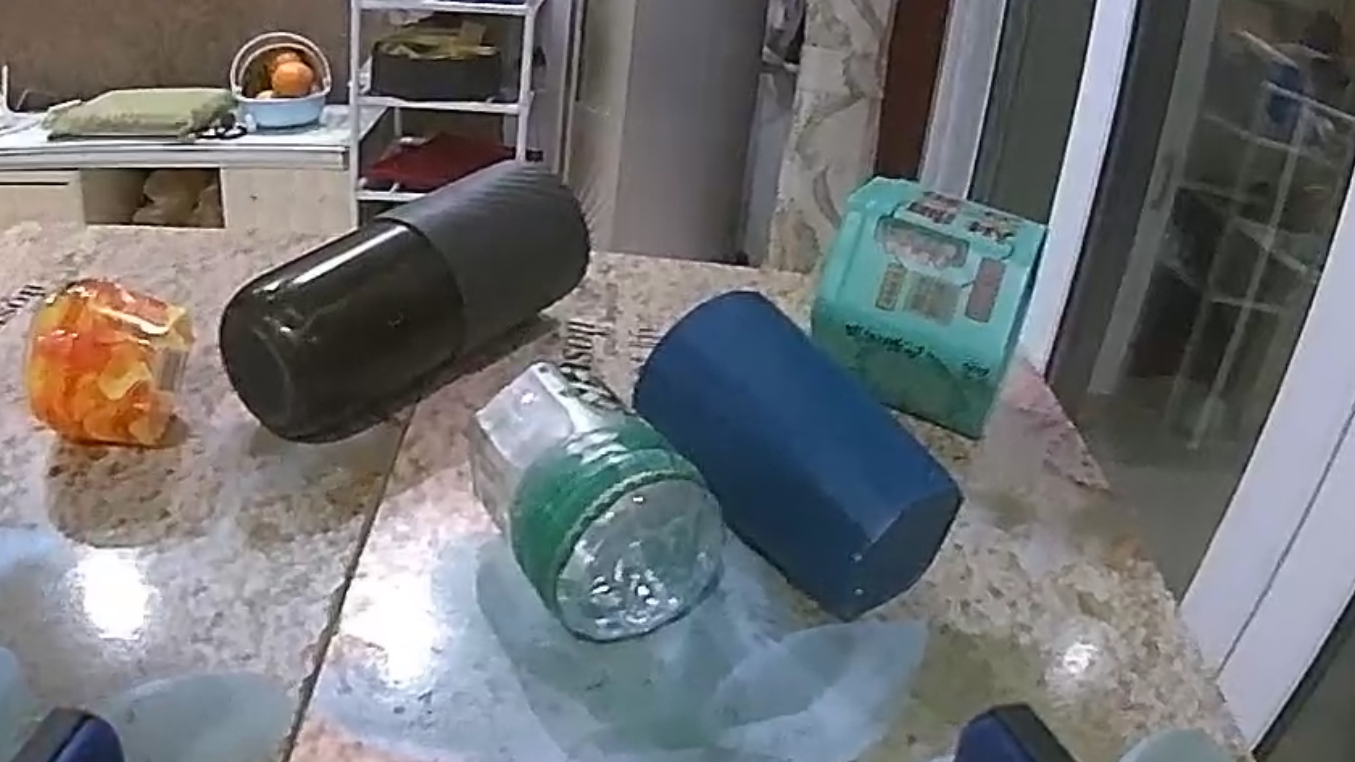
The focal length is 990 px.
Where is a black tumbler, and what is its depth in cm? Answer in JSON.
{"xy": [405, 306], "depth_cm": 40.2}
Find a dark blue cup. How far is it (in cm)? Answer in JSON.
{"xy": [791, 451], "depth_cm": 33.0}
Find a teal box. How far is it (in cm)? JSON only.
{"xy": [928, 303], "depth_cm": 40.3}
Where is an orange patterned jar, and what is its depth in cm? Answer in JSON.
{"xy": [107, 363], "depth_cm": 36.2}
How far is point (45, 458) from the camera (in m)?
0.38
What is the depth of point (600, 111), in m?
1.71
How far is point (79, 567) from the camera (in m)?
0.33
